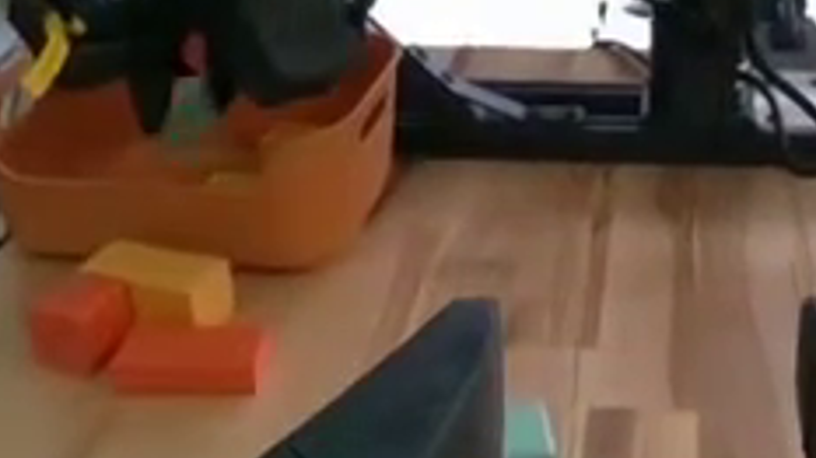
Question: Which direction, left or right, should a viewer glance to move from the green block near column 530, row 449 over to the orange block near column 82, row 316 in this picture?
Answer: left

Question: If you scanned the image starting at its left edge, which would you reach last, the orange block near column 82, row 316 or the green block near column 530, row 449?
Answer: the green block

